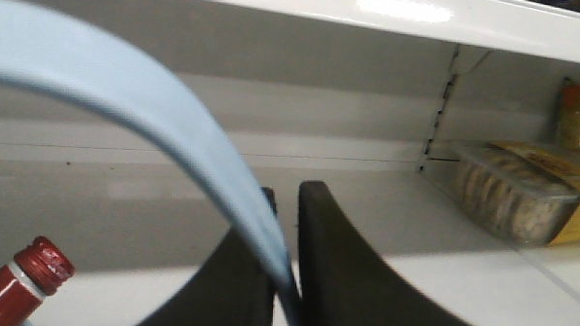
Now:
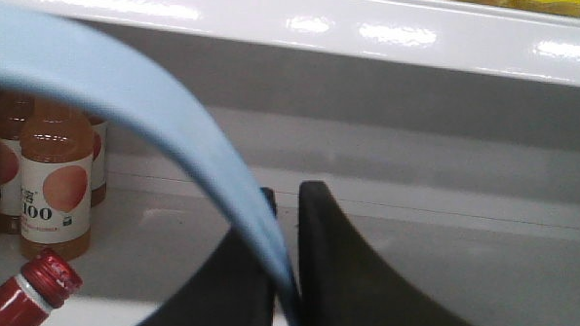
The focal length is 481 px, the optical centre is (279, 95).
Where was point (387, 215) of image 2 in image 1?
hidden
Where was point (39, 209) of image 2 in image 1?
out of view
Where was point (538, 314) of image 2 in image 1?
hidden
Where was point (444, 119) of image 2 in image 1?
[270, 66]
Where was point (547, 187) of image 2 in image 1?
[359, 126]
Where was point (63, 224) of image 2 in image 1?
out of view
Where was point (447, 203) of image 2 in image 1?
[274, 146]
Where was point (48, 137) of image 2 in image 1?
out of view
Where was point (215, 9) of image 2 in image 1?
out of view
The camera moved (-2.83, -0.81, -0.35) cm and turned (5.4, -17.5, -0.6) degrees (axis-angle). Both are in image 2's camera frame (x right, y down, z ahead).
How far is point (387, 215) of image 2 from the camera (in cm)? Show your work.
Same point in image 1: hidden, so can't triangulate
Estimated depth ≈ 64.3 cm
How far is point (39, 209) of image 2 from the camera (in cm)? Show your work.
Same point in image 1: out of view, so can't triangulate
Estimated depth ≈ 45.7 cm
